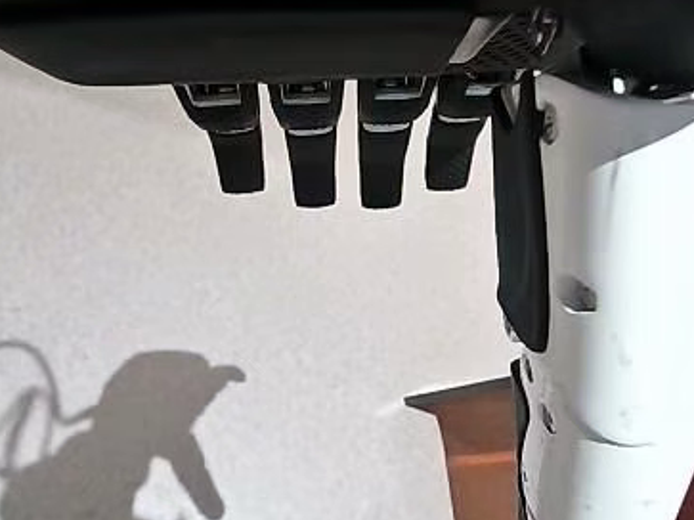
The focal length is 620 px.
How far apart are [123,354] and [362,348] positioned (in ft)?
0.791

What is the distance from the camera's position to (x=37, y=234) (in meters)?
0.612

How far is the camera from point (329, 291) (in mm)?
681

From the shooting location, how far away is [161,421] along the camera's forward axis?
1.904 ft

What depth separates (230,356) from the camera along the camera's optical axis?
2.040 ft

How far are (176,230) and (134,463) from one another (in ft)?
0.769

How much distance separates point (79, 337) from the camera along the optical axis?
0.588m

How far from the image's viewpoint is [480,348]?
2.332 ft

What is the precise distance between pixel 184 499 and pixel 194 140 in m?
0.380

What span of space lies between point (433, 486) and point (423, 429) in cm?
5.6

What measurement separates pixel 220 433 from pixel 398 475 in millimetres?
182

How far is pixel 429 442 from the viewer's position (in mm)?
649

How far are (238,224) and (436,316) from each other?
24.7 cm

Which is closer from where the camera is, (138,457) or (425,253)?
(138,457)

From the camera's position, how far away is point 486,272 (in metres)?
0.752

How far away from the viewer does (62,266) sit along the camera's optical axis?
23.92 inches

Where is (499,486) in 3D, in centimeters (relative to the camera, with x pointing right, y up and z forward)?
(15.7, -23.2, 64.2)

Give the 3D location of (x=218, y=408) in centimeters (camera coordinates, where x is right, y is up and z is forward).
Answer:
(-12.3, -14.3, 60.0)

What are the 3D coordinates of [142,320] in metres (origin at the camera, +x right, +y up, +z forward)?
(-0.201, -0.059, 0.610)
